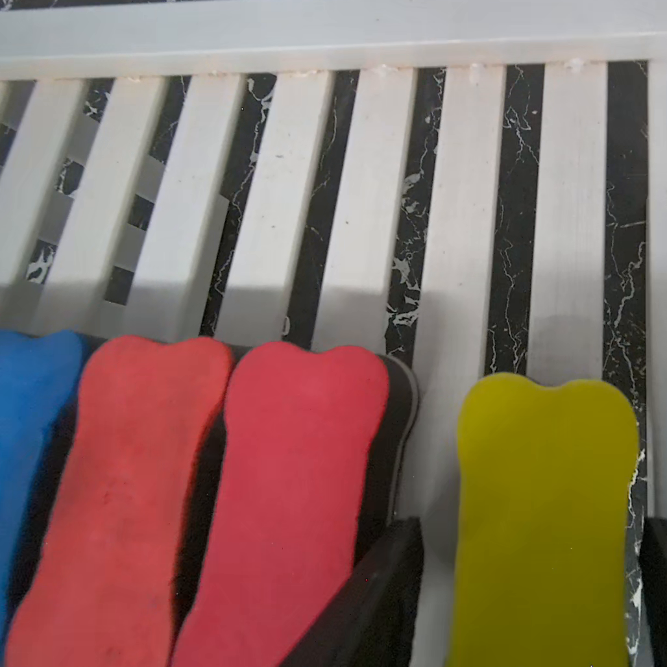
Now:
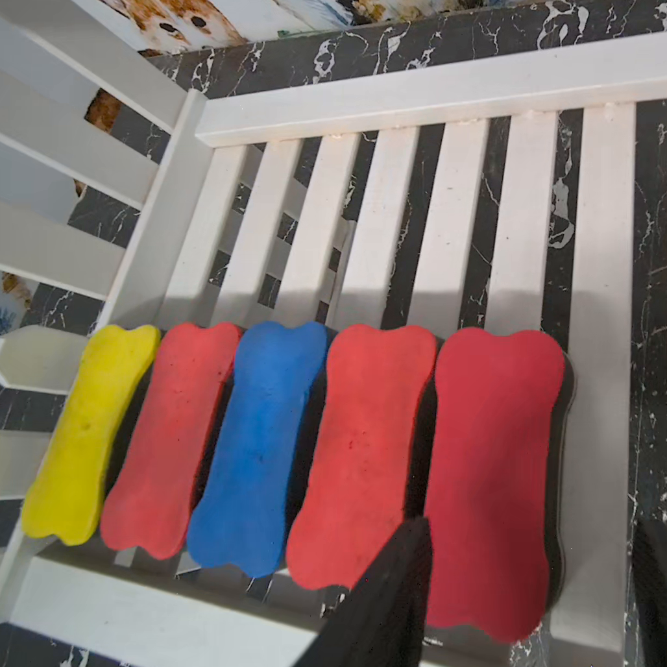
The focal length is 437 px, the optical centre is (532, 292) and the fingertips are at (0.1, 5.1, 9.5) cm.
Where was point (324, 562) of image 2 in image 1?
[60, 661]
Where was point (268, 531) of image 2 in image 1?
out of view
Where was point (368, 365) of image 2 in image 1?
[136, 390]
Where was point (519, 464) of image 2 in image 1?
[326, 516]
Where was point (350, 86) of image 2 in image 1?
[149, 14]
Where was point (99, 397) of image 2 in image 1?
out of view
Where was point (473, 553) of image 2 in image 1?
[259, 636]
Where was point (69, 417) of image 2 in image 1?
out of view
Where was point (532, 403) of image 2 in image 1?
[347, 438]
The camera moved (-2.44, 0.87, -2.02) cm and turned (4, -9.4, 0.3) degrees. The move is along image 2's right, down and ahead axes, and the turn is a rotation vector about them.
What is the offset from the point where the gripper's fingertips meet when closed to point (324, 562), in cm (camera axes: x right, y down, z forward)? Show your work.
In image 1: (60, 661)
Lens distortion: small
Without the rotation = (60, 661) rotated by (-4, 9.4, -0.3) degrees = (174, 658)
Shift in x = 174 − 324 = -150 px
Pixels from centre = 174 − 532 = -358 px
Depth = (focal length × move right − pixels from centre × move ahead) / shift = (437 × (-2.44) − (-358) × (-2.02)) / (-150) = (-1066.28 − 723.16) / (-150) = -1789.44 / (-150) = 11.9 cm
Right of the camera ≈ -5.7 cm
Down from the camera ≈ 6.9 cm
From the fingertips = (right, down, depth) − fingertips = (-5.7, 6.9, 11.9) − (0.1, 5.1, 9.5) = (-5.8, 1.8, 2.4) cm
Is that point where the fingertips would close? no
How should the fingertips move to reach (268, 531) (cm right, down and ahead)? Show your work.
In image 1: out of view, so can't triangulate
Depth by eye ≈ 12.6 cm
Right of the camera ≈ -7.6 cm
Down from the camera ≈ 6.4 cm
From the fingertips = (right, down, depth) − fingertips = (-7.6, 6.4, 12.6) − (0.1, 5.1, 9.5) = (-7.7, 1.3, 3.1) cm
Is that point where the fingertips would close? no
